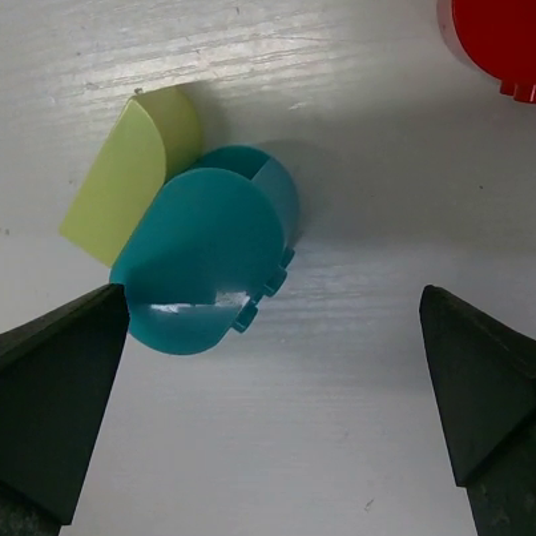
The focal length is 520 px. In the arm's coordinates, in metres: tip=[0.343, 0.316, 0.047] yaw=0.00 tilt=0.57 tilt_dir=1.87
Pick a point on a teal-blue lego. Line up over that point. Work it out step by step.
Teal-blue lego: pixel (208, 250)
Going straight down, the gripper lands at: (272, 298)
Gap right in the image ≈ -0.016 m
Gap up in the image ≈ 0.015 m
Image right, in the arm's axes = (cos(yaw), sin(yaw)) = (cos(0.00), sin(0.00)) = (1.000, 0.000)
Image up, in the arm's axes = (-sin(yaw), cos(yaw)) = (0.000, 1.000)
Move = gap right × image right + gap up × image up = -0.016 × (1.000, 0.000) + 0.015 × (0.000, 1.000) = (-0.016, 0.015) m
New position = tip + move = (0.343, 0.316) + (-0.016, 0.015) = (0.327, 0.331) m
Distance to move = √((-0.016)² + 0.015²) = 0.022 m
Lined up already (within 0.02 m)? 0.022 ≥ 0.02, so no
